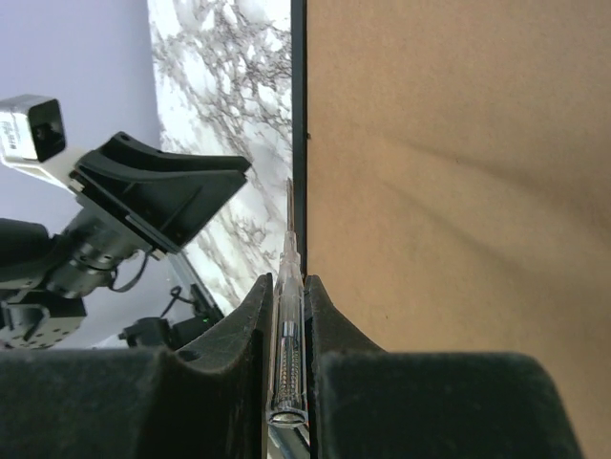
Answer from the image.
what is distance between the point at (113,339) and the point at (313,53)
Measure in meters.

I'd say 0.880 meters.

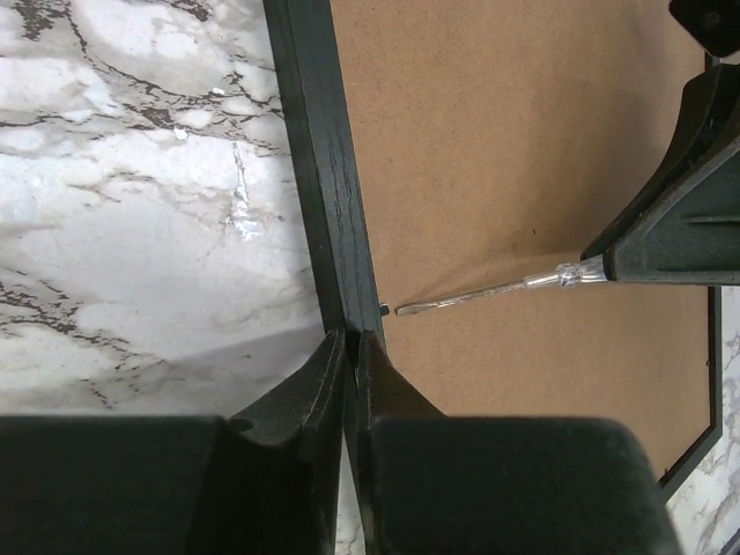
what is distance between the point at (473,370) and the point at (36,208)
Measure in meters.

I'd say 0.164 meters.

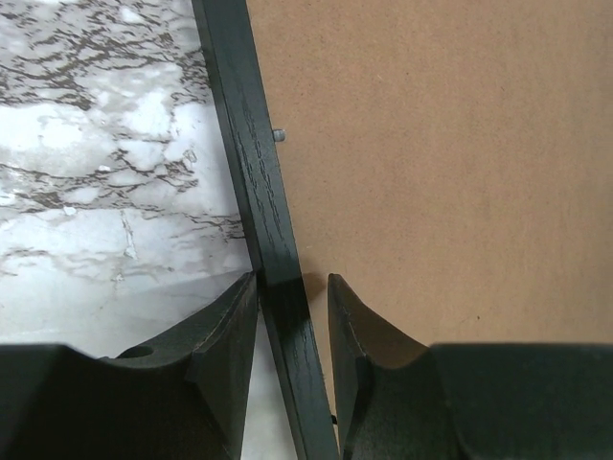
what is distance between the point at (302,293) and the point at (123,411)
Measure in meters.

I'd say 0.105 meters.

